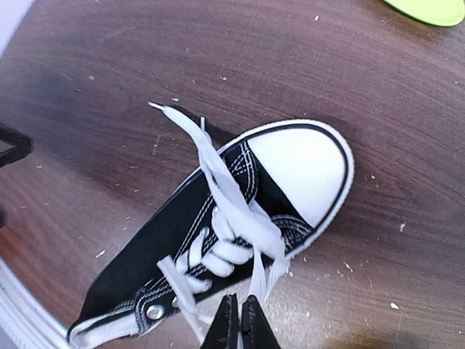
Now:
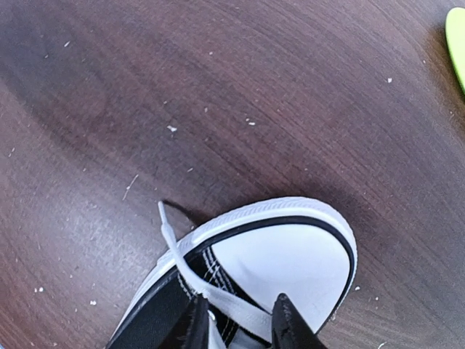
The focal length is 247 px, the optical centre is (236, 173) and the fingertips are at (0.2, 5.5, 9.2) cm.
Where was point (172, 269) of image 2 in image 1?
[200, 171]
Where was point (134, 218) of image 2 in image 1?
[164, 163]
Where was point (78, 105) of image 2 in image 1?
[110, 110]
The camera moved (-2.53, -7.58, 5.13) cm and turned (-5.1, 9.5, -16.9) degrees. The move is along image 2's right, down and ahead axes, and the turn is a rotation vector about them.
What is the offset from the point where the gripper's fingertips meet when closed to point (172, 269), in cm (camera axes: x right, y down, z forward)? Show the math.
Match in image 1: (200, 171)
Lens distortion: small
Without the rotation = (200, 171) rotated by (5.1, -9.5, 16.9) degrees = (163, 132)
Shift in y = 132 - 269 = -137 px
Pixels from centre = 132 - 173 = -41 px
Depth = (focal length * move down - pixels from centre * move ahead) / shift = (247 * (-7.58) - (-41) * 5.13) / (-137) = (-1872.26 - (-210.33)) / (-137) = -1661.93 / (-137) = 12.1 cm
Right of the camera: about -3.4 cm
Down from the camera: about 5.1 cm
Offset = (right, down, depth) - fingertips = (-3.4, 5.1, 12.1) - (0.2, 5.5, 9.2) = (-3.6, -0.4, 2.9) cm
If I closed now, would that point be between the fingertips? no
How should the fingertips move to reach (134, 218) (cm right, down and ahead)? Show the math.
Match in image 1: (164, 163)
Lens distortion: small
Without the rotation = (164, 163) rotated by (5.1, -9.5, 16.9) degrees = (126, 111)
Shift in y = 111 - 218 = -107 px
Pixels from centre = 111 - 173 = -62 px
Depth = (focal length * move down - pixels from centre * move ahead) / shift = (247 * (-7.58) - (-62) * 5.13) / (-107) = (-1872.26 - (-318.06)) / (-107) = -1554.2 / (-107) = 14.5 cm
Right of the camera: about -6.4 cm
Down from the camera: about 2.9 cm
Offset = (right, down, depth) - fingertips = (-6.4, 2.9, 14.5) - (0.2, 5.5, 9.2) = (-6.6, -2.6, 5.3) cm
If I closed now, would that point be between the fingertips? no
